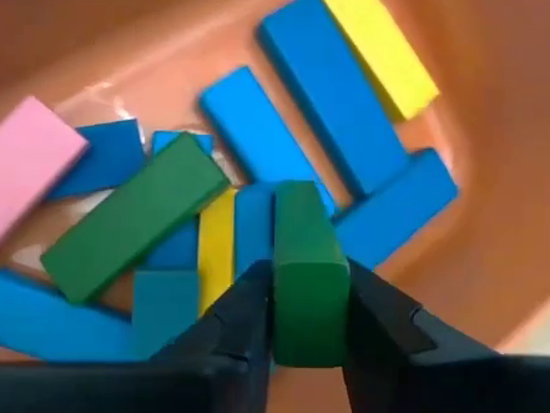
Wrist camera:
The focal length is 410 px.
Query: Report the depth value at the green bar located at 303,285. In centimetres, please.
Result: 8.0
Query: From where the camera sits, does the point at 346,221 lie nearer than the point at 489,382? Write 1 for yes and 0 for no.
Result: 0
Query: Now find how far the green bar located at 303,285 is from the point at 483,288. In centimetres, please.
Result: 11.9
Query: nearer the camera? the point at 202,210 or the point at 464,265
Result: point at 202,210
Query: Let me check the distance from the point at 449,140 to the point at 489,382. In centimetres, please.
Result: 19.3
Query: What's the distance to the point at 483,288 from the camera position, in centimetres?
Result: 16.7
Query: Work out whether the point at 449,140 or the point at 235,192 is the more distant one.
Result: point at 449,140
